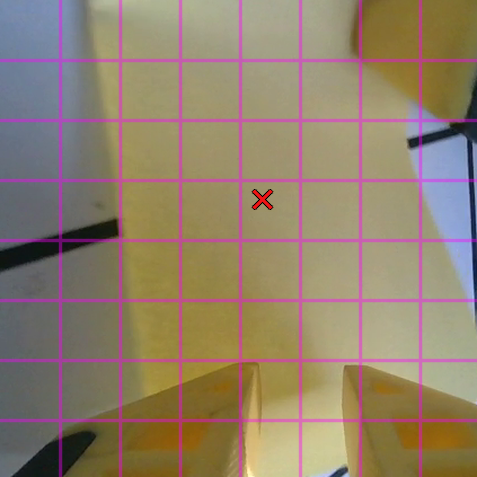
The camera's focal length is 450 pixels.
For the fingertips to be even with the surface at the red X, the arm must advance 4 centimetres.
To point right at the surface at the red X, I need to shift 1 centimetre to the left and 3 centimetres up.
